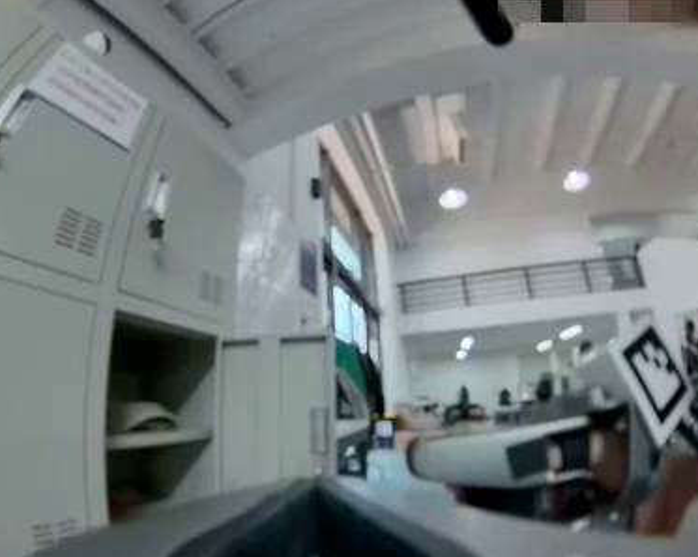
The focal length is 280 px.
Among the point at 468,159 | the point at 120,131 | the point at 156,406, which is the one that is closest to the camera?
the point at 120,131

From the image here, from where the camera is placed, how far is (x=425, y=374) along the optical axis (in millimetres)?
6054

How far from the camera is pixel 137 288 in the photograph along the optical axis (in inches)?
15.73

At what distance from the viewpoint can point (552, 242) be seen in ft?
17.83

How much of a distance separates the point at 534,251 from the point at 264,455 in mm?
6506

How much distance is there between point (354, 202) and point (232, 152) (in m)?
3.87

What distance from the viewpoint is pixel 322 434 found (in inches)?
18.95

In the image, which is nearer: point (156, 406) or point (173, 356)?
point (156, 406)

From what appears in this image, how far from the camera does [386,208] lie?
19.001 feet

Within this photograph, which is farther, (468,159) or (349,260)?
(468,159)

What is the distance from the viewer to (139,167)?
44.8cm

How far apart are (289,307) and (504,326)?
17.945 feet

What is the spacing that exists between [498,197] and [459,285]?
2269 mm

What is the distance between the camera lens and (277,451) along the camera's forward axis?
0.46 metres

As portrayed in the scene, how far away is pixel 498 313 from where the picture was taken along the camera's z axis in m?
5.40

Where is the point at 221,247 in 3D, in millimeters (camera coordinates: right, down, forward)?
(-298, -82, 636)

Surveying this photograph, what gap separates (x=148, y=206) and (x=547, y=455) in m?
0.63

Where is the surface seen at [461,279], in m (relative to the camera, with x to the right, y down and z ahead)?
(2.352, -0.028, 5.879)

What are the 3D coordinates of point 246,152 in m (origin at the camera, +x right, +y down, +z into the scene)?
(-0.607, -0.801, 1.652)

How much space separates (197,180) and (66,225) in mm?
333

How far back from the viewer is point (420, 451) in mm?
141

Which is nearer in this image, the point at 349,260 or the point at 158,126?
the point at 158,126

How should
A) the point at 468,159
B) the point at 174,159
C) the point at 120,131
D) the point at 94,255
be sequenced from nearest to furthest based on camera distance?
the point at 94,255
the point at 120,131
the point at 174,159
the point at 468,159
